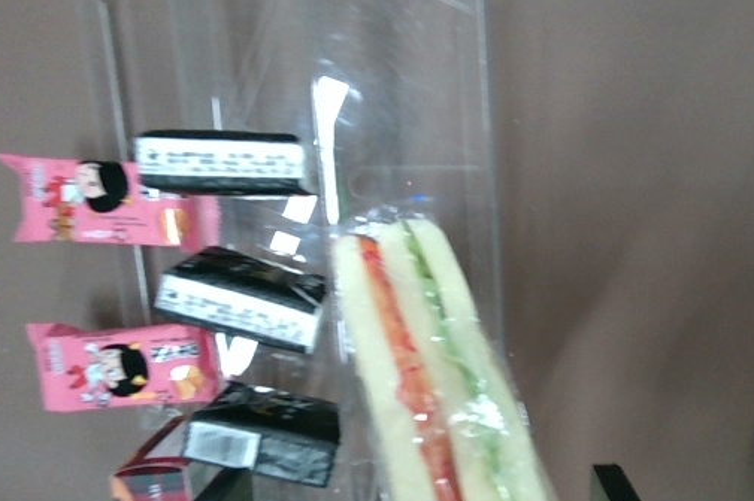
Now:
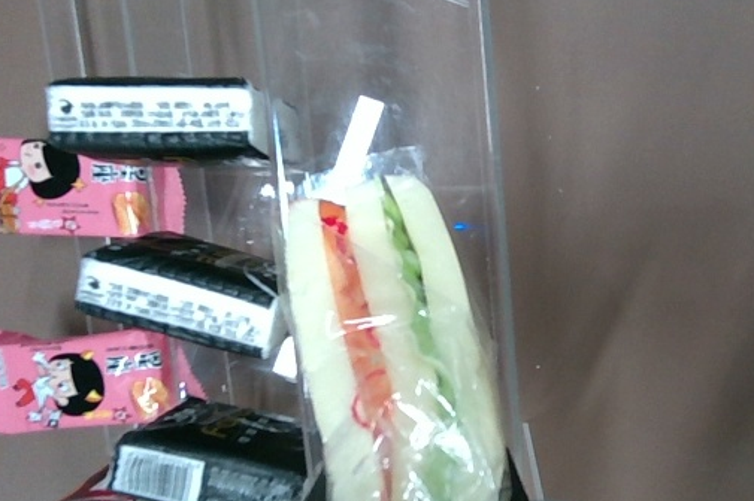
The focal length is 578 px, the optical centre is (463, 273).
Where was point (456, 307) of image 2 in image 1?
[468, 319]
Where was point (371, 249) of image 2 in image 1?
[401, 277]
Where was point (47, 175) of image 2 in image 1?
[102, 192]
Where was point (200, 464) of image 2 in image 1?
[256, 436]
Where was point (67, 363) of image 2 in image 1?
[117, 352]
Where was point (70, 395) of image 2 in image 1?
[119, 379]
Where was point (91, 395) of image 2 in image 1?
[137, 379]
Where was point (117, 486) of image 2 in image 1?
[188, 454]
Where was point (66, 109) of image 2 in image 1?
[152, 156]
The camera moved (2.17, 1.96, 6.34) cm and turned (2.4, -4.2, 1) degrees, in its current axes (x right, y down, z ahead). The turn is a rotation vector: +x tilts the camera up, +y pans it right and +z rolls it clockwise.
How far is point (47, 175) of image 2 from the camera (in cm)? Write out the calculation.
Match in image 1: (102, 192)
Lens distortion: small
Without the rotation = (102, 192) rotated by (-2.4, 4.2, -1) degrees = (159, 225)
Disparity in x = 159 − 47 = 112 px
Pixels from centre = 159 − 463 = -304 px
Depth = (focal length × move right − pixels from centre × move ahead) / disparity = (578 × 2.17 − (-304) × 6.34) / 112 = (1254.26 − (-1927.36)) / 112 = 3181.62 / 112 = 28.4 cm
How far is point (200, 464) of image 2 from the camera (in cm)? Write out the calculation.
Match in image 1: (256, 436)
Lens distortion: small
Without the rotation = (256, 436) rotated by (-2.4, 4.2, -1) degrees = (303, 462)
Disparity in x = 303 − 200 = 103 px
Pixels from centre = 303 − 463 = -160 px
Depth = (focal length × move right − pixels from centre × move ahead) / disparity = (578 × 2.17 − (-160) × 6.34) / 103 = (1254.26 − (-1014.4)) / 103 = 2268.66 / 103 = 22.0 cm
